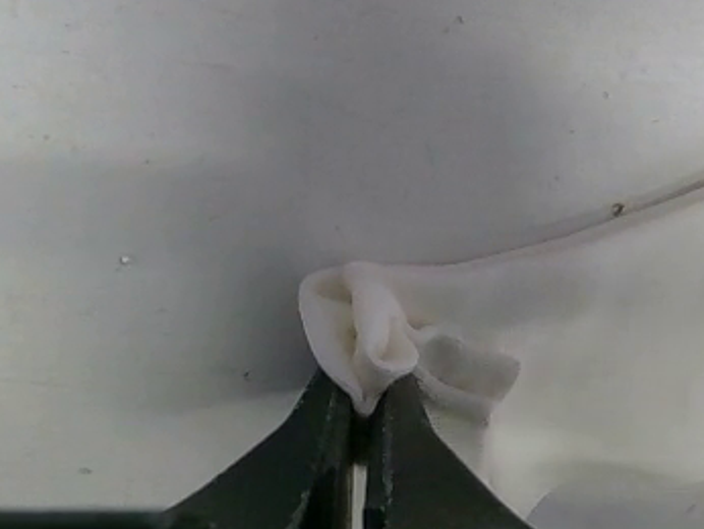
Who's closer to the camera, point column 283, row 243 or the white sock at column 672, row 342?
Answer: point column 283, row 243
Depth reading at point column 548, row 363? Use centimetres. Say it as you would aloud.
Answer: seventeen centimetres
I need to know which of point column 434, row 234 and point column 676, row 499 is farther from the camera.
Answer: point column 676, row 499
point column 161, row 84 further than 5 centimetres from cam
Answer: yes
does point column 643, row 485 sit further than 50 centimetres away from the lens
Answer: no
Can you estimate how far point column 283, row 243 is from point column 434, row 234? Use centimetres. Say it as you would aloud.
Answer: three centimetres
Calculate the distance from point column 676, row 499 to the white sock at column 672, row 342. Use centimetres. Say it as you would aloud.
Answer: eight centimetres
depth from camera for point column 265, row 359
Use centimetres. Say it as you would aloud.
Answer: fifteen centimetres
